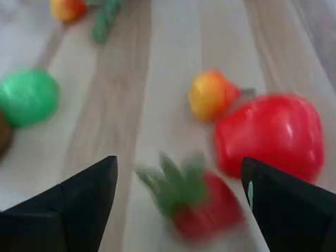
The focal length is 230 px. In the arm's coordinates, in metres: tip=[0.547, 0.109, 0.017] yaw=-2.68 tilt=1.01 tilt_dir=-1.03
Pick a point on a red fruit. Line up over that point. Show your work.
Red fruit: pixel (270, 136)
Where the gripper would land: (181, 177)
Offset right in the image ≈ 0.046 m
Offset up in the image ≈ 0.014 m
Image right, in the arm's axes = (cos(yaw), sin(yaw)) = (cos(-2.68), sin(-2.68)) = (-0.895, -0.445)
Image up, in the arm's axes = (-sin(yaw), cos(yaw)) = (0.445, -0.895)
Move = offset right * image right + offset up * image up = 0.046 * (-0.895, -0.445) + 0.014 * (0.445, -0.895) = (-0.035, -0.033) m
Goal = tip + move = (0.547, 0.109) + (-0.035, -0.033) = (0.512, 0.076) m
Length of the move = sqrt((-0.035)^2 + (-0.033)^2) = 0.048 m
Already lined up (within 0.02 m)? 0.048 >= 0.02, so no
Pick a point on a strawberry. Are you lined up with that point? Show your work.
Strawberry: pixel (203, 205)
Where the gripper would land: (181, 177)
Offset right in the image ≈ 0.010 m
Offset up in the image ≈ -0.015 m
Image right, in the arm's axes = (cos(yaw), sin(yaw)) = (cos(-2.68), sin(-2.68)) = (-0.895, -0.445)
Image up, in the arm's axes = (-sin(yaw), cos(yaw)) = (0.445, -0.895)
Move = offset right * image right + offset up * image up = 0.010 * (-0.895, -0.445) + (-0.015) * (0.445, -0.895) = (-0.016, 0.009) m
Goal = tip + move = (0.547, 0.109) + (-0.016, 0.009) = (0.531, 0.118) m
Length of the move = sqrt((-0.016)^2 + 0.009^2) = 0.018 m
Lined up (within 0.02 m)? 0.018 < 0.02, so yes
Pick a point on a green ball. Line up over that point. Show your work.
Green ball: pixel (26, 96)
Where the gripper would land: (181, 177)
Offset right in the image ≈ -0.105 m
Offset up in the image ≈ 0.060 m
Image right, in the arm's axes = (cos(yaw), sin(yaw)) = (cos(-2.68), sin(-2.68)) = (-0.895, -0.445)
Image up, in the arm's axes = (-sin(yaw), cos(yaw)) = (0.445, -0.895)
Move = offset right * image right + offset up * image up = -0.105 * (-0.895, -0.445) + 0.060 * (0.445, -0.895) = (0.121, -0.007) m
Goal = tip + move = (0.547, 0.109) + (0.121, -0.007) = (0.668, 0.102) m
Length of the move = sqrt(0.121^2 + (-0.007)^2) = 0.121 m
Already lined up (within 0.02 m)? 0.121 >= 0.02, so no
